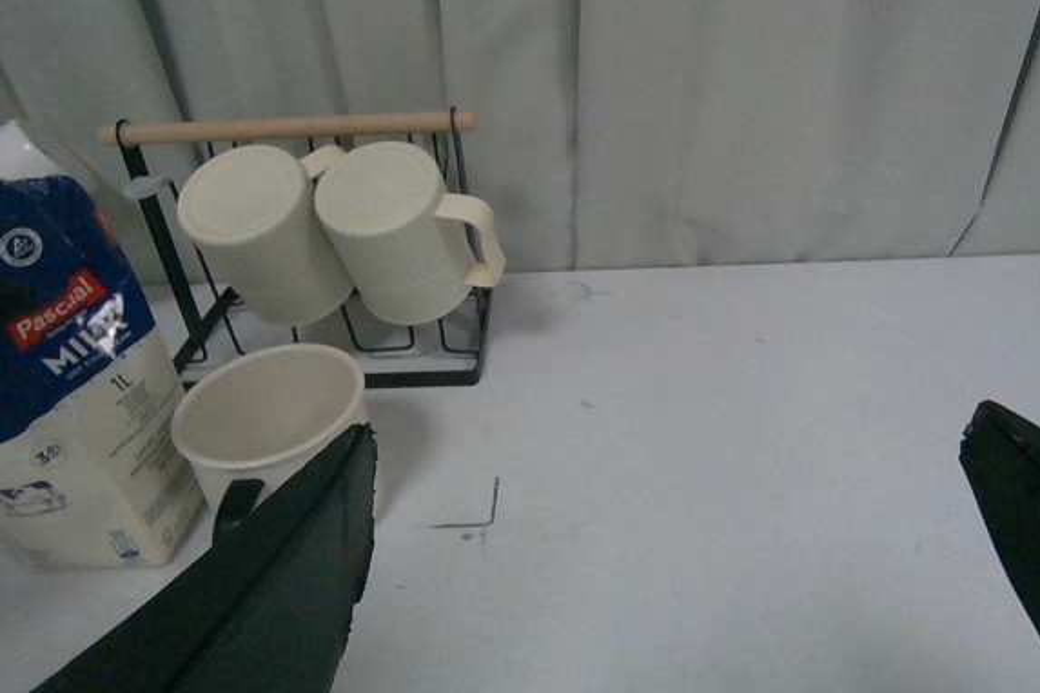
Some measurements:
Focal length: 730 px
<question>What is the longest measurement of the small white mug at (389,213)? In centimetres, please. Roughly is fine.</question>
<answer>About 11 centimetres.</answer>
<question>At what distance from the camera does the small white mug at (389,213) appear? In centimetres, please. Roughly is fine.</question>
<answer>About 41 centimetres.</answer>
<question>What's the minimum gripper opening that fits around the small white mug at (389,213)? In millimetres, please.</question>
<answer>About 75 millimetres.</answer>
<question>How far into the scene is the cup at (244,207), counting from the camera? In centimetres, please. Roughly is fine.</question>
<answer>About 41 centimetres.</answer>
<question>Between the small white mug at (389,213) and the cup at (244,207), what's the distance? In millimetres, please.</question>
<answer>About 84 millimetres.</answer>
